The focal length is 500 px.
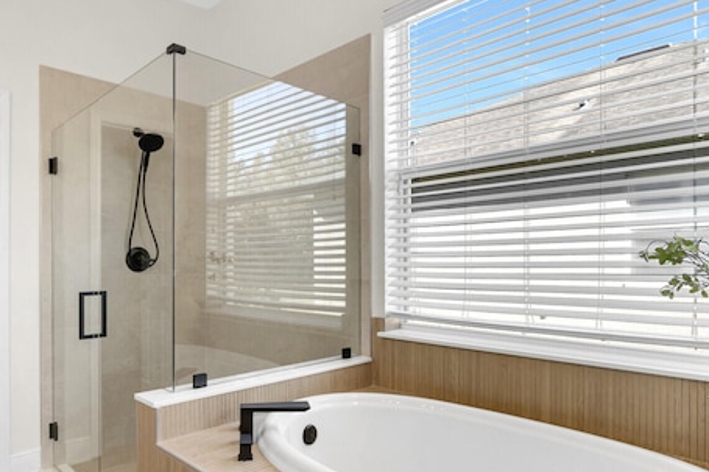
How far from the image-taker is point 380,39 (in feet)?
7.58

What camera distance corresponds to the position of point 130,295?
211 centimetres

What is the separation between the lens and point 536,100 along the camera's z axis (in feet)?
6.03

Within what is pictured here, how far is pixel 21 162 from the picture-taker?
2.55 m

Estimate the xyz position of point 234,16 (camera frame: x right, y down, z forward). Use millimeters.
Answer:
(-765, -1380, 3159)

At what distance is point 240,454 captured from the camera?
4.43ft

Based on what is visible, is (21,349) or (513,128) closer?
(513,128)

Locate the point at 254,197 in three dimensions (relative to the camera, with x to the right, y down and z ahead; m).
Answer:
(-0.41, -0.15, 1.99)

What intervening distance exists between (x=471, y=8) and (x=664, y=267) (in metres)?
1.18

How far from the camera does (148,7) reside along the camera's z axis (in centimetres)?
313

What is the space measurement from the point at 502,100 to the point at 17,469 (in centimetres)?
296

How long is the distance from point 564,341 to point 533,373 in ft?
0.49

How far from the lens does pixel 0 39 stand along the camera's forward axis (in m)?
2.51

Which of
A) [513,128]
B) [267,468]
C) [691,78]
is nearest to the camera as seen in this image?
[267,468]

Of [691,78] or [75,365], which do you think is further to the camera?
[75,365]

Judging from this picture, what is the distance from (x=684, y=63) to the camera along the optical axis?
1.55 m

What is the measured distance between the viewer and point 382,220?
89.9 inches

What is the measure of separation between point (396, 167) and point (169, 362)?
49.7 inches

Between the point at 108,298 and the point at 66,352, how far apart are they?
22.9 inches

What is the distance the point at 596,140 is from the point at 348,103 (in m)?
1.10

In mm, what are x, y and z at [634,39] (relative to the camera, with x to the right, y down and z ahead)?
(864, -606, 1662)

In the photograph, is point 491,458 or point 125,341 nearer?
point 491,458

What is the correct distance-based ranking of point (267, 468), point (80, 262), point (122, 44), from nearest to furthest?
point (267, 468), point (80, 262), point (122, 44)
